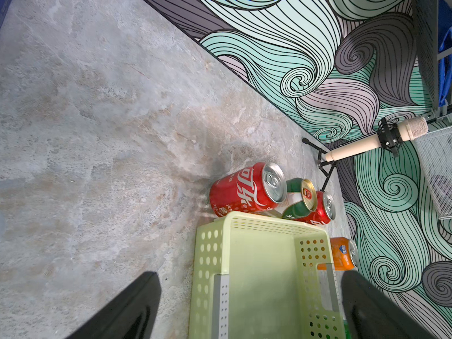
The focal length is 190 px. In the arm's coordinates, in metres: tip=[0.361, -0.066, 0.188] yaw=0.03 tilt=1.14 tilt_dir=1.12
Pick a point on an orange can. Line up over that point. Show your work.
Orange can: pixel (342, 245)
Where the gripper would land: (134, 277)
Error right in the picture ≈ 0.365 m
Error up in the picture ≈ 0.053 m
Picture right, in the arm's axes = (cos(yaw), sin(yaw)) = (cos(0.03), sin(0.03)) = (1.000, 0.030)
Picture up, in the arm's axes = (-sin(yaw), cos(yaw)) = (-0.030, 1.000)
Move = error right · picture right + error up · picture up = 0.365 · (1.000, 0.030) + 0.053 · (-0.030, 1.000) = (0.363, 0.064) m
New position = tip + move = (0.361, -0.066) + (0.363, 0.064) = (0.724, -0.002) m
Distance to move = √(0.363² + 0.064²) = 0.369 m
Already lined up (within 0.02 m)? 0.369 ≥ 0.02, so no
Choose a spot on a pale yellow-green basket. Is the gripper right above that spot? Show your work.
Pale yellow-green basket: pixel (256, 291)
Where the gripper would land: (134, 277)
Error right in the picture ≈ 0.198 m
Error up in the picture ≈ -0.022 m
Picture right, in the arm's axes = (cos(yaw), sin(yaw)) = (cos(0.03), sin(0.03)) = (1.000, 0.030)
Picture up, in the arm's axes = (-sin(yaw), cos(yaw)) = (-0.030, 1.000)
Move = error right · picture right + error up · picture up = 0.198 · (1.000, 0.030) + (-0.022) · (-0.030, 1.000) = (0.199, -0.016) m
New position = tip + move = (0.361, -0.066) + (0.199, -0.016) = (0.560, -0.082) m
Distance to move = √(0.199² + (-0.016)²) = 0.200 m
Lined up (within 0.02 m)? 0.200 ≥ 0.02, so no
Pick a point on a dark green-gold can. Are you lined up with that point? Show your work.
Dark green-gold can: pixel (299, 204)
Where the gripper would land: (134, 277)
Error right in the picture ≈ 0.193 m
Error up in the picture ≈ 0.098 m
Picture right, in the arm's axes = (cos(yaw), sin(yaw)) = (cos(0.03), sin(0.03)) = (1.000, 0.030)
Picture up, in the arm's axes = (-sin(yaw), cos(yaw)) = (-0.030, 1.000)
Move = error right · picture right + error up · picture up = 0.193 · (1.000, 0.030) + 0.098 · (-0.030, 1.000) = (0.190, 0.104) m
New position = tip + move = (0.361, -0.066) + (0.190, 0.104) = (0.551, 0.038) m
Distance to move = √(0.190² + 0.104²) = 0.217 m
Lined up (within 0.02 m)? 0.217 ≥ 0.02, so no
